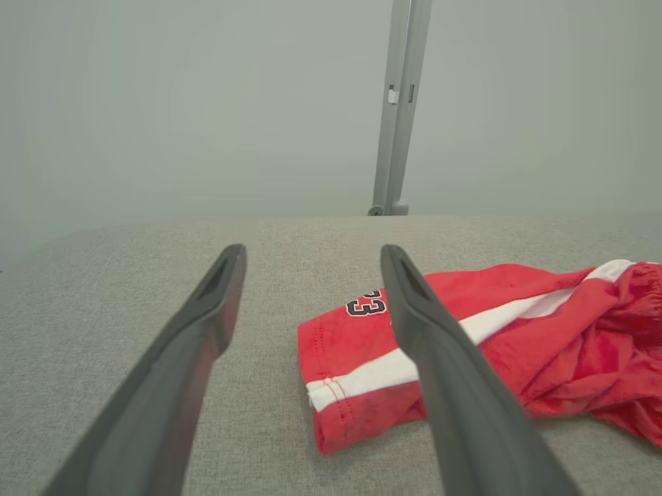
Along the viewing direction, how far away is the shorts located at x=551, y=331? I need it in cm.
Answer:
22.8
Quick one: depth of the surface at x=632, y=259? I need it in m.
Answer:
0.406
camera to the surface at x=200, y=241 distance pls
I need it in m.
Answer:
0.405
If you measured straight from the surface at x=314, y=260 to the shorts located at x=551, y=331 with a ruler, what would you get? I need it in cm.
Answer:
22.0
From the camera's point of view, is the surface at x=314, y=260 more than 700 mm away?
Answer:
no
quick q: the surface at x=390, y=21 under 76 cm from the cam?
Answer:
yes
